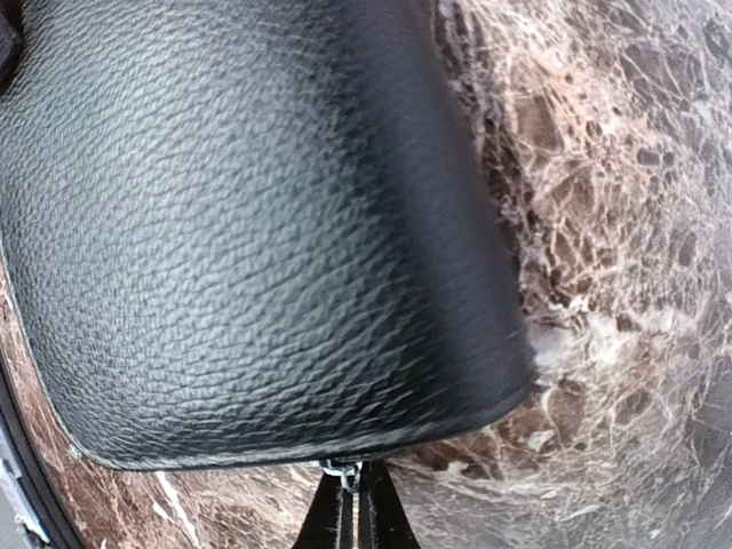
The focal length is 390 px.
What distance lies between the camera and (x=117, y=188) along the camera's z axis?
6.4 cm

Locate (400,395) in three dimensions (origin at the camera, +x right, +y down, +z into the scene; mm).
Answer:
(8, 22, 68)

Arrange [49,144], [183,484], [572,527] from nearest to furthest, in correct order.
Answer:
[49,144] → [572,527] → [183,484]

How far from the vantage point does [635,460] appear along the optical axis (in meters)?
0.076

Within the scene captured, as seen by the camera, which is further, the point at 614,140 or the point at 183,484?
the point at 183,484

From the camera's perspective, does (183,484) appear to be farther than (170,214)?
Yes

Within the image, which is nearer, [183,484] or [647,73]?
[647,73]

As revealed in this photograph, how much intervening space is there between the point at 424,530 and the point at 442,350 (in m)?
0.067

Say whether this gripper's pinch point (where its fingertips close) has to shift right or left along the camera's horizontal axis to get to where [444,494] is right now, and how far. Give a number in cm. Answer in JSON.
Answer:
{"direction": "right", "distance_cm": 2.3}

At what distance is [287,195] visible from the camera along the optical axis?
6.6 centimetres

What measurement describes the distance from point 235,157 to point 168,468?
66 mm

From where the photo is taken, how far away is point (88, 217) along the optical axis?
6.4cm

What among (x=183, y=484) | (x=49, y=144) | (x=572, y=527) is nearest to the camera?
(x=49, y=144)

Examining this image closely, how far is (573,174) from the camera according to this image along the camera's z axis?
0.072m

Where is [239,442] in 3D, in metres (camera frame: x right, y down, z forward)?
(-0.022, 0.032, 0.068)

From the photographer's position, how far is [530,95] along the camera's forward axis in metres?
0.071

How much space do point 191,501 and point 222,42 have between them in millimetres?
146

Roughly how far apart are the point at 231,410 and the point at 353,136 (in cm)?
5.4

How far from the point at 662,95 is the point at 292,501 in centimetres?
14.8

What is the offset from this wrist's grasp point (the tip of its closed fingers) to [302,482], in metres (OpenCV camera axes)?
(-0.016, 0.009, 0.010)

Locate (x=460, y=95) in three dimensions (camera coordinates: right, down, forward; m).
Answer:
(0.022, -0.038, 0.075)

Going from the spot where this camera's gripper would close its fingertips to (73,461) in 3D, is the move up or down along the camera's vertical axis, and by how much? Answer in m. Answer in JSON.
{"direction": "down", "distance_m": 0.041}

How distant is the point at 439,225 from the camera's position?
6.7 centimetres

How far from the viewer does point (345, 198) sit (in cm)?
6.6

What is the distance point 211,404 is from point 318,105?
0.057m

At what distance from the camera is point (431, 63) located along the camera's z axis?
7.0 centimetres

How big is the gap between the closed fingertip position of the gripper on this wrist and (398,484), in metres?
0.012
